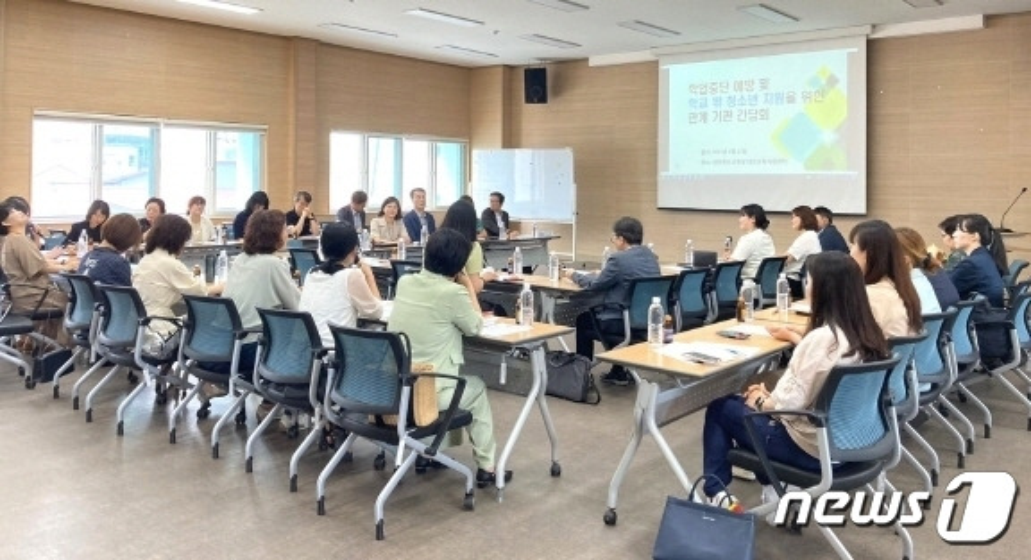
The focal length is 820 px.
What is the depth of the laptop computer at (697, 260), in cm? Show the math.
Edge pixels: (678, 263), (716, 263)
Actual size ~ 36.0 cm
Apparent size = 716 - 678 = 38 px
Distance = focal length * actual size / apparent size = 820 * 36.0 / 38 = 776.8 cm
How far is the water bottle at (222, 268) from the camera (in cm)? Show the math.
Edge pixels: (223, 249), (220, 281)
Actual size ~ 24.7 cm
Apparent size = sqrt((223 - 220)**2 + (281 - 249)**2) = 32 px
Distance = focal length * actual size / apparent size = 820 * 24.7 / 32 = 632.9 cm
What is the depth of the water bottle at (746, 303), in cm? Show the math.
Edge pixels: (749, 279), (744, 321)
Actual size ~ 24.3 cm
Apparent size = sqrt((749 - 744)**2 + (321 - 279)**2) = 42 px
Distance = focal length * actual size / apparent size = 820 * 24.3 / 42 = 474.4 cm
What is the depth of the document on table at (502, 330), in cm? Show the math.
Edge pixels: (480, 329), (530, 329)
Actual size ~ 23.9 cm
Apparent size = 530 - 480 = 50 px
Distance = focal length * actual size / apparent size = 820 * 23.9 / 50 = 392.0 cm
